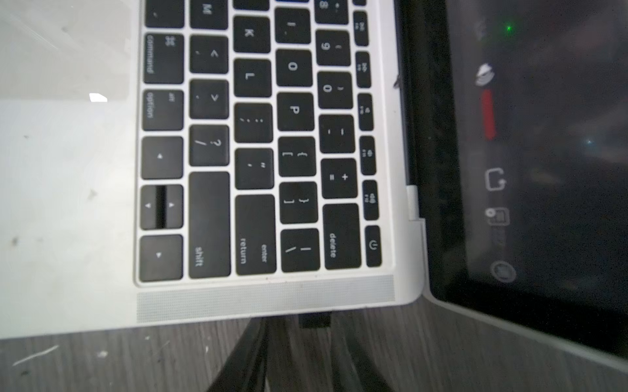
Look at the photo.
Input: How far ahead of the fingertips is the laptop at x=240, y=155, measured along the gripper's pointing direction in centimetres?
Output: 2.5 cm
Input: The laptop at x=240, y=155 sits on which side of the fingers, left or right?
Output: left
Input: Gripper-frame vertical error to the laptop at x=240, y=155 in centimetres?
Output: up: 6.2 cm
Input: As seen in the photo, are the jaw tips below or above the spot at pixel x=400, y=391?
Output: above
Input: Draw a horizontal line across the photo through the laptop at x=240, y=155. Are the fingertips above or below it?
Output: below
